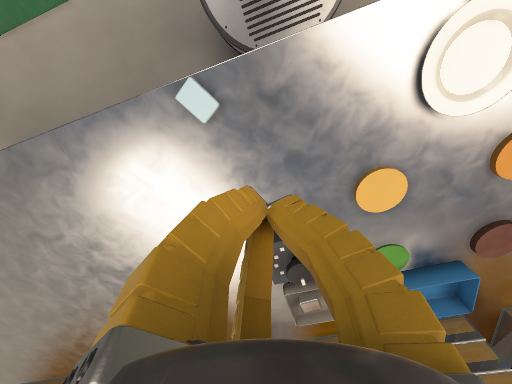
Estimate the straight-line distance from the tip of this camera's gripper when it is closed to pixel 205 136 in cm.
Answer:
33.7

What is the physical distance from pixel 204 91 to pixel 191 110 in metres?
0.043

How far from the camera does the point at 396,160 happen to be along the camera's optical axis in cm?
44.2

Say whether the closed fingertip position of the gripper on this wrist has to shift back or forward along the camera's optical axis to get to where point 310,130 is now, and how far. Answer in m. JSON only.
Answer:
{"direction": "forward", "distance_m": 0.282}

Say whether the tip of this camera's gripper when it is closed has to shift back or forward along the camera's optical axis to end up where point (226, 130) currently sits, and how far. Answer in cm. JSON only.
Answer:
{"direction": "forward", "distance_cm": 28.5}

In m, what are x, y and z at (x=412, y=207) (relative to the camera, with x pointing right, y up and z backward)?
(0.372, -0.037, -0.494)

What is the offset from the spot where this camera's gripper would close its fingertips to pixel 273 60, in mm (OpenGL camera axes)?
(25, 244, -228)

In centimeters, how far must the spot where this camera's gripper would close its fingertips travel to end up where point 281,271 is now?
43.8

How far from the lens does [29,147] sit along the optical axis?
44.5 cm

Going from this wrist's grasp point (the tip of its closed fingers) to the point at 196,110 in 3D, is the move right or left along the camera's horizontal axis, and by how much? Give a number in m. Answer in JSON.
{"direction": "left", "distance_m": 0.118}

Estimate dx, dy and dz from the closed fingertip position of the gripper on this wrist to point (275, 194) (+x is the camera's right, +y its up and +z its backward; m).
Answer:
(0.040, 0.008, -0.350)

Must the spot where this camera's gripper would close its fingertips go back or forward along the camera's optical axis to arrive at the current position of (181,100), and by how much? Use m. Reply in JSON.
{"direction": "forward", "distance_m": 0.248}

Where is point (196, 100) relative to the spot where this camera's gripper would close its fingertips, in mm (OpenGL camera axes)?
(-115, 183, -248)

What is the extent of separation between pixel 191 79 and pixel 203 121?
7.2cm

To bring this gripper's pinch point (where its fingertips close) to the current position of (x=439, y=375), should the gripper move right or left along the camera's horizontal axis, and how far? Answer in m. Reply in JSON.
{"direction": "right", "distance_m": 0.021}

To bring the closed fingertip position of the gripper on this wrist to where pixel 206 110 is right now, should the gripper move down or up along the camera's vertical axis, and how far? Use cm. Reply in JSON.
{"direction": "up", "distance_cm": 16.7}

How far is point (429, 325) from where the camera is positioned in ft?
0.169

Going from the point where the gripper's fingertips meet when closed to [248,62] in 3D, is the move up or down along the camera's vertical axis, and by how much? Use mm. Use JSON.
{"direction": "up", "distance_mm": 242}

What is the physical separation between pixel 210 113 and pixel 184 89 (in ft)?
0.194

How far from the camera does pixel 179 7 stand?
969 millimetres
